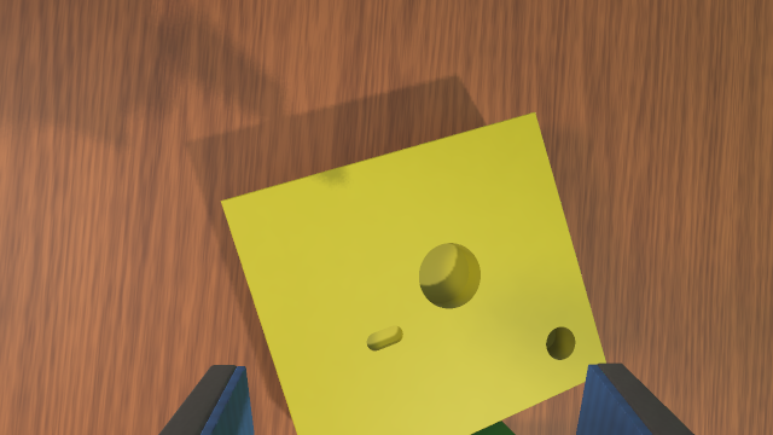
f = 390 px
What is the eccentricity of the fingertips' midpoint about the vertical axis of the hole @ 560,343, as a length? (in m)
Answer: 0.106
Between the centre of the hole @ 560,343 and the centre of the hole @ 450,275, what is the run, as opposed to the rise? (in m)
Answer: 0.070
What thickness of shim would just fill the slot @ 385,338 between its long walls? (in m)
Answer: 0.008
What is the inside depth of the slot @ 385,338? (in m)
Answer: 0.003
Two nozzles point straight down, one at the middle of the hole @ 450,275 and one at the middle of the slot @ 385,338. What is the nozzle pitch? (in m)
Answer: 0.043
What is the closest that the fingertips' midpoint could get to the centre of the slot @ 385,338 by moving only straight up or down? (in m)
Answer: 0.017
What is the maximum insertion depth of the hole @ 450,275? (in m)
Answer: 0.014
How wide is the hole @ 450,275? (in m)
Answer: 0.032
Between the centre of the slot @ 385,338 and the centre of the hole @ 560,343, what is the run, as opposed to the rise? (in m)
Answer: 0.093
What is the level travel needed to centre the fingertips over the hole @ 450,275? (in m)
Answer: 0.047
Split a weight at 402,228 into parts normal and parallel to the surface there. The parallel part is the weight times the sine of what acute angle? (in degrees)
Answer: 0
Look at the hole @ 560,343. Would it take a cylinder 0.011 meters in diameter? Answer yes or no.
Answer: Yes
